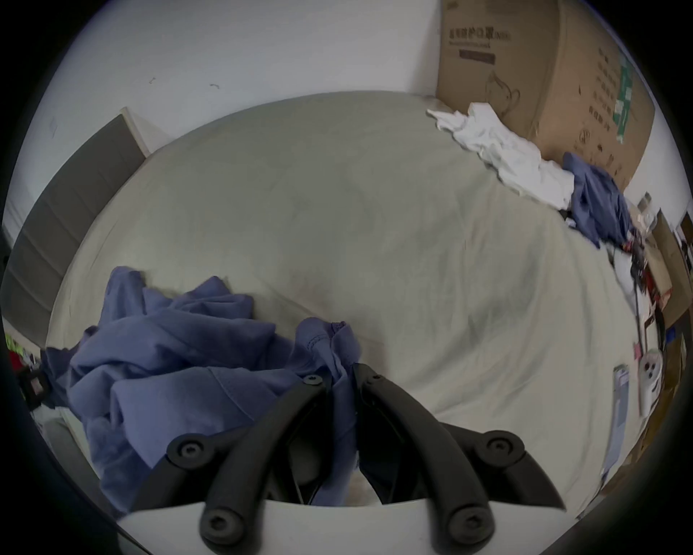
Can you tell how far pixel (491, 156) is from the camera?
about 24.1 cm
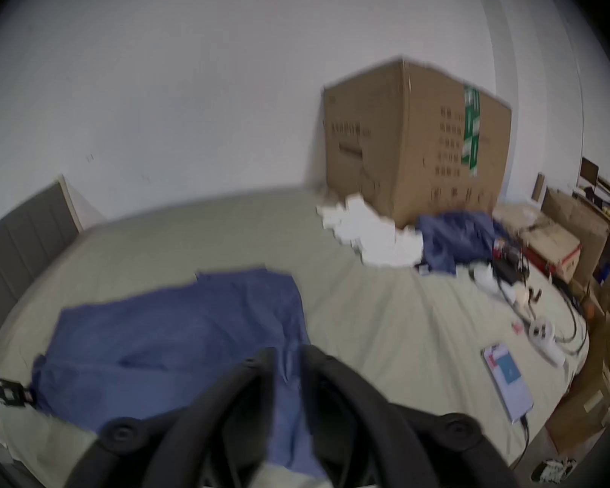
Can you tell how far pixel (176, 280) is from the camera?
about 44.2 cm
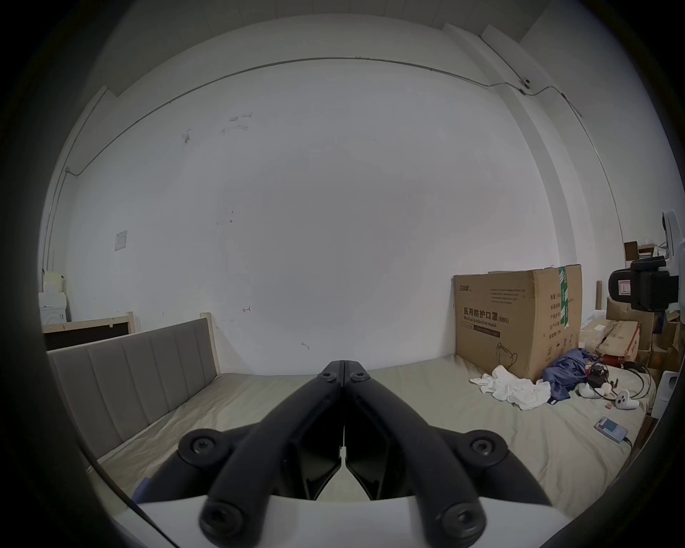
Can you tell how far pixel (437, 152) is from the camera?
about 117.8 cm
